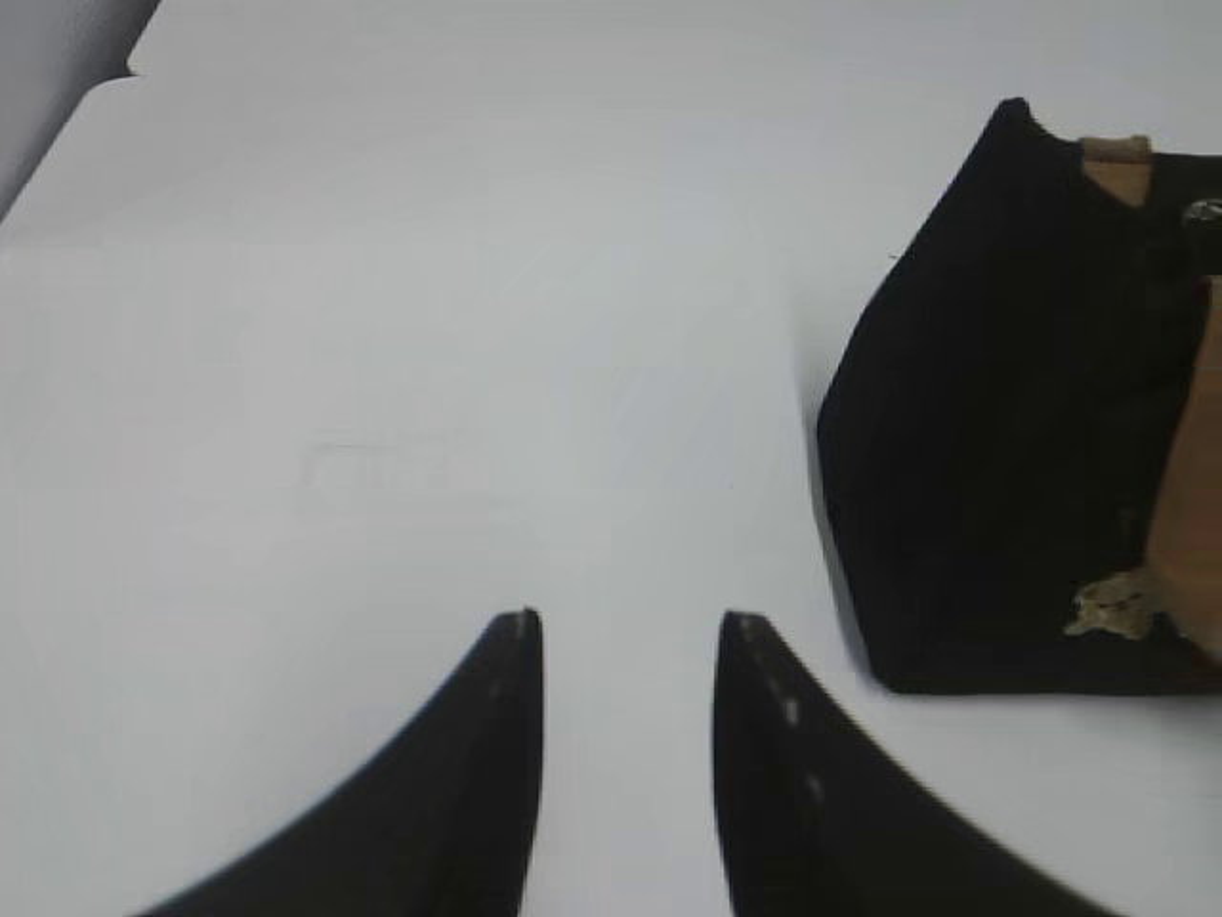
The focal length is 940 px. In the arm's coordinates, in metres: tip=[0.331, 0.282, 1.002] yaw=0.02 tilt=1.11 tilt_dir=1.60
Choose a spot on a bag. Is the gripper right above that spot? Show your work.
Bag: pixel (993, 440)
Going straight down, the gripper lands: below the image
Offset right in the image ~ 0.127 m
Offset up in the image ~ 0.162 m
Image right, in the arm's axes = (cos(yaw), sin(yaw)) = (cos(0.02), sin(0.02)) = (1.000, 0.020)
Image up, in the arm's axes = (-sin(yaw), cos(yaw)) = (-0.020, 1.000)
Move = offset right * image right + offset up * image up = 0.127 * (1.000, 0.020) + 0.162 * (-0.020, 1.000) = (0.124, 0.165) m
Target = tip + move = (0.331, 0.282) + (0.124, 0.165) = (0.455, 0.447) m
Length of the move = sqrt(0.124**2 + 0.165**2) = 0.206 m
Lined up (within 0.02 m)? 0.206 >= 0.02, so no
